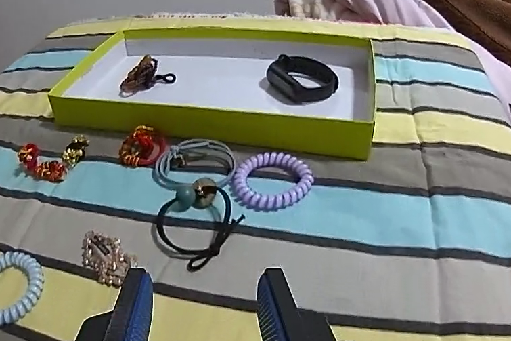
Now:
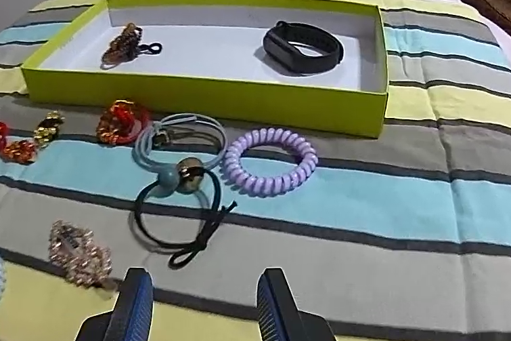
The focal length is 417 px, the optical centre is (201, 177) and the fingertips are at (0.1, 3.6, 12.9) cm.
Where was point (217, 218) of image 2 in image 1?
[227, 229]
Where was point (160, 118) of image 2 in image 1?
[176, 143]
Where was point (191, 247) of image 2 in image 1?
[205, 253]
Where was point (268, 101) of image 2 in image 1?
[271, 128]
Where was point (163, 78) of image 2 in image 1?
[178, 108]
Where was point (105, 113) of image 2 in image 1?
[128, 138]
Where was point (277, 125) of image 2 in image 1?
[278, 150]
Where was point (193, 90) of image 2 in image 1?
[205, 118]
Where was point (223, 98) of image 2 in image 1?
[231, 126]
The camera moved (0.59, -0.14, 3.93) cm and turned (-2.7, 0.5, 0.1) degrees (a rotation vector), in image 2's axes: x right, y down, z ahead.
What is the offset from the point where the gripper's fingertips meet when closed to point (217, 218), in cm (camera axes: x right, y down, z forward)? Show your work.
Same point in image 1: (227, 229)
Lens distortion: small
Without the rotation = (227, 229) rotated by (2.7, -0.5, -0.1) degrees = (223, 209)
Parallax in y = 209 - 218 = -9 px, too small to triangulate
Depth by eye ≈ 21.4 cm
Right of the camera = (x - centre x) · depth / focal length = (217 - 201) · 21.4 / 417 = 0.8 cm
Down from the camera = (y - centre y) · depth / focal length = (218 - 177) · 21.4 / 417 = 2.1 cm
From the fingertips = (right, down, depth) - fingertips = (0.8, 2.1, 21.4) - (0.1, 3.6, 12.9) = (0.7, -1.5, 8.5) cm
Would the fingertips close on that exact spot? no
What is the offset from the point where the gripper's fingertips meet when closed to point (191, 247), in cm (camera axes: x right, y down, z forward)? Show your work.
Same point in image 1: (205, 253)
Lens distortion: small
Without the rotation = (205, 253) rotated by (2.7, -0.5, -0.1) degrees = (201, 233)
Parallax in y = 233 - 247 = -14 px
Pixels from centre = 233 - 177 = 56 px
Depth = (focal length · move down - pixels from centre · move ahead) / parallax = (417 · (-0.14) - 56 · 3.93) / (-14) = (-58.38 - 220.08) / (-14) = -278.46 / (-14) = 19.9 cm
Right of the camera = (x - centre x) · depth / focal length = (191 - 201) · 19.9 / 417 = -0.5 cm
Down from the camera = (y - centre y) · depth / focal length = (247 - 177) · 19.9 / 417 = 3.3 cm
From the fingertips = (right, down, depth) - fingertips = (-0.5, 3.3, 19.9) - (0.1, 3.6, 12.9) = (-0.6, -0.3, 7.0) cm
Would the fingertips close on that exact spot? no
